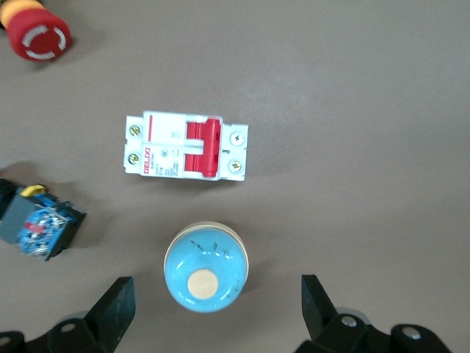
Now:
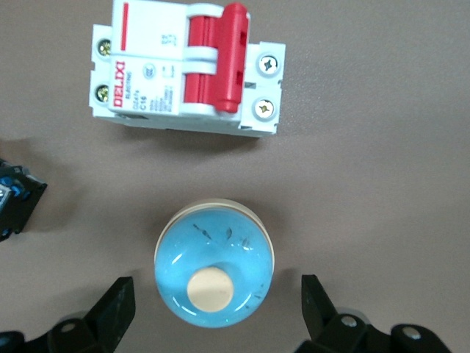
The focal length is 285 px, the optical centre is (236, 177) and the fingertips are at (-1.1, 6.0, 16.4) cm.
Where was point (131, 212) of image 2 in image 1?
[147, 231]
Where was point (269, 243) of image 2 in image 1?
[244, 251]
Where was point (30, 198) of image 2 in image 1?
[76, 224]
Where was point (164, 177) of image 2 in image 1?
[170, 207]
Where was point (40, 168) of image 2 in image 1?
[82, 202]
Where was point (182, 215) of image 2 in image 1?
[183, 234]
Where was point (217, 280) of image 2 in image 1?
[207, 278]
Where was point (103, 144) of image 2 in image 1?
[127, 185]
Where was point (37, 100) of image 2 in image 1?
[80, 155]
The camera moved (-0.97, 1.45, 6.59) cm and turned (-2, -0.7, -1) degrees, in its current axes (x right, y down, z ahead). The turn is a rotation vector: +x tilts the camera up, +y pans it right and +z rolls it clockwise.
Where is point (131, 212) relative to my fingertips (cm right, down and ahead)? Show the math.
Match in image 1: (147, 231)
Lens distortion: small
With the camera's turn undone = (147, 231) rotated by (2, 0.7, 1) degrees = (150, 219)
Shift in x = 150 - 131 = 19 px
Pixels from centre = 150 - 236 = -86 px
Depth = (focal length * move right - pixels from centre * move ahead) / shift = (285 * (-0.97) - (-86) * 6.59) / 19 = (-276.45 - (-566.74)) / 19 = 290.29 / 19 = 15.3 cm
Right of the camera = (x - centre x) * depth / focal length = (131 - 236) * 15.3 / 285 = -5.6 cm
Down from the camera = (y - centre y) * depth / focal length = (212 - 177) * 15.3 / 285 = 1.9 cm
Offset = (right, down, depth) - fingertips = (-5.6, 1.9, 15.3) - (-1.1, 6.0, 16.4) = (-4.5, -4.1, -1.1) cm
Would closing now pinch that exact spot? no
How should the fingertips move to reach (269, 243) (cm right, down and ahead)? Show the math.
Match in image 1: (244, 251)
Lens distortion: small
With the camera's turn undone = (244, 251) rotated by (2, 0.7, 1) degrees = (246, 241)
Shift in x = 246 - 269 = -23 px
Pixels from centre = 246 - 236 = 10 px
Depth = (focal length * move right - pixels from centre * move ahead) / shift = (285 * (-0.97) - 10 * 6.59) / (-23) = (-276.45 - 65.9) / (-23) = -342.35 / (-23) = 14.9 cm
Right of the camera = (x - centre x) * depth / focal length = (269 - 236) * 14.9 / 285 = 1.7 cm
Down from the camera = (y - centre y) * depth / focal length = (243 - 177) * 14.9 / 285 = 3.5 cm
Offset = (right, down, depth) - fingertips = (1.7, 3.5, 14.9) - (-1.1, 6.0, 16.4) = (2.8, -2.5, -1.5) cm
Would closing now pinch that exact spot? no
